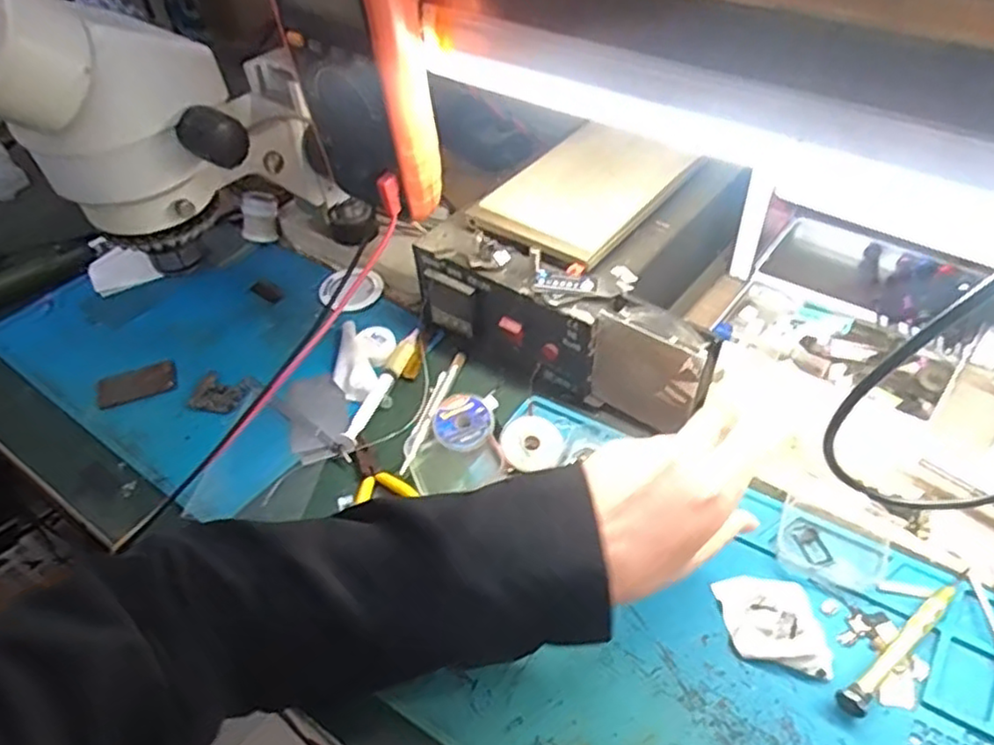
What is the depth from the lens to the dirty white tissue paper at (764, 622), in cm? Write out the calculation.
Opposite edges: (711, 584), (831, 678)
Physical size across the line of sight ~ 8.9 cm
Size in pixels = sqrt((831 - 711)**2 + (678 - 584)**2) = 152 px
Focal length ~ 670 px
Depth = focal length * physical size / size in pixels = 670 * 8.9 / 152 = 39.2 cm
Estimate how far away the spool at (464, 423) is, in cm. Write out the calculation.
Opposite edges: (430, 424), (495, 424)
Physical size across the line of sight ~ 4.9 cm
Size in pixels = 495 - 430 = 65 px
Depth = focal length * physical size / size in pixels = 670 * 4.9 / 65 = 50.5 cm
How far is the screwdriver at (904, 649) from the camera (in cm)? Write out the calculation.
Opposite edges: (955, 582), (848, 714)
Physical size across the line of sight ~ 9.7 cm
Size in pixels = sqrt((955 - 848)**2 + (714 - 582)**2) = 170 px
Depth = focal length * physical size / size in pixels = 670 * 9.7 / 170 = 38.2 cm
